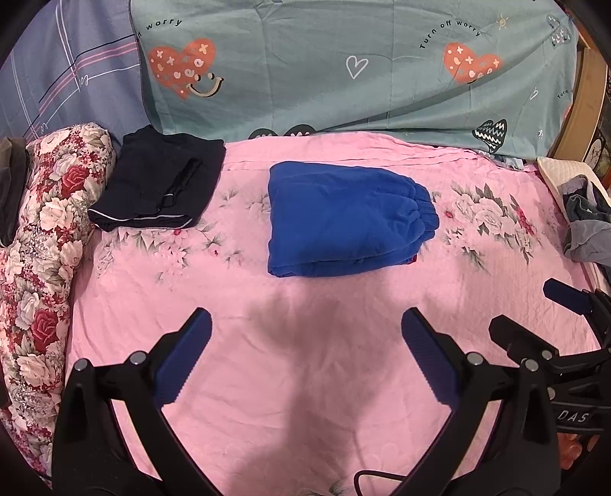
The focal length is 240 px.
Point to the teal heart-print cloth, then give the depth in cm. Answer: (x=344, y=65), 34 cm
Find any folded blue pants. Give the pixel, then the depth in cm. Answer: (x=346, y=218), 28 cm
Depth to the folded dark navy garment at (x=160, y=183), please. Round it. Answer: Estimated at 33 cm.
What's the camera's distance to the pink floral bedsheet at (x=306, y=382)? Round it. Answer: About 22 cm.
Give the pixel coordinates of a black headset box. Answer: I'd need a view that shows the black headset box, and this one doesn't.
